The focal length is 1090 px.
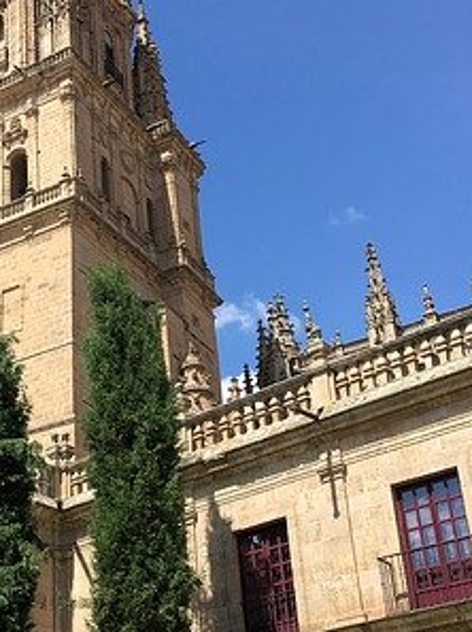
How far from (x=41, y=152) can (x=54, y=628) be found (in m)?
15.5

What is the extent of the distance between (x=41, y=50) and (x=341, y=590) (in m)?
21.5

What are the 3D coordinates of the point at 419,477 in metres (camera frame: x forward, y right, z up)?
(17.88, 2.95, -2.61)

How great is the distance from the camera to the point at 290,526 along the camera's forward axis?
61.8 feet

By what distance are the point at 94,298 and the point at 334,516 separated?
5663mm

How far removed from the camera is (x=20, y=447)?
1610 centimetres

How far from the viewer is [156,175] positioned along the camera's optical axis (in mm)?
36624

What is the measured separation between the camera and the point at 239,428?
2029 cm

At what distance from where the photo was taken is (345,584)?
1787cm

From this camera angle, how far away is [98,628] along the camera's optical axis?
54.5ft

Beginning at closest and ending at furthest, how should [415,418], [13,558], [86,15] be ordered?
[13,558] < [415,418] < [86,15]

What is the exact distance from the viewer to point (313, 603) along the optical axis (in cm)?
1808

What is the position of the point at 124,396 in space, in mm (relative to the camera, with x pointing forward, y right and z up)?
(18272, -1877, -1359)

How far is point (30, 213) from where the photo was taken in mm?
30211

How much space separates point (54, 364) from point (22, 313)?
2246 millimetres

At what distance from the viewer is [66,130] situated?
31361 millimetres

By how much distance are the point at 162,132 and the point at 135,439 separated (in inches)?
819

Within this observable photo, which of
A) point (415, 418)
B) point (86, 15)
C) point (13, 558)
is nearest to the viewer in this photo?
point (13, 558)

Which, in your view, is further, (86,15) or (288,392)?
(86,15)

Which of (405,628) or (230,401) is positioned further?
(230,401)

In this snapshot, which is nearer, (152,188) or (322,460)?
(322,460)

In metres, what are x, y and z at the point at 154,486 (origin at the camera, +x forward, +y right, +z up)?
(17.47, -1.32, -2.74)

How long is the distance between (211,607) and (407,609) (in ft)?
12.3
